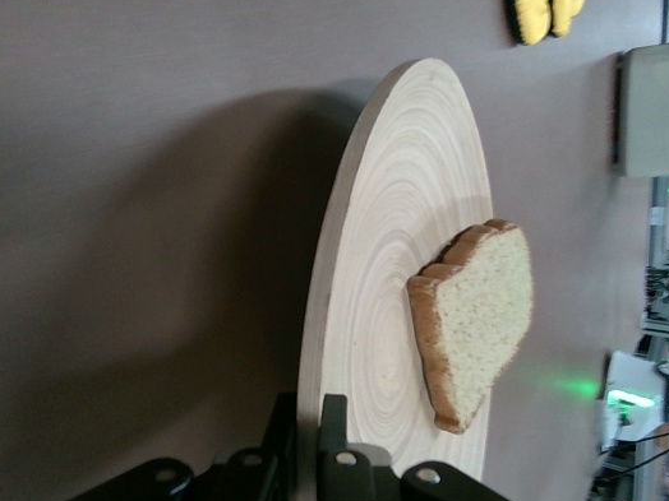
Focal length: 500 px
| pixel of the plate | (401, 199) |
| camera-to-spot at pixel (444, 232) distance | 30.5 cm. |
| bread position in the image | (476, 320) |
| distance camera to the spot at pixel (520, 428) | 59.3 cm. |
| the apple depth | Apple not found. |
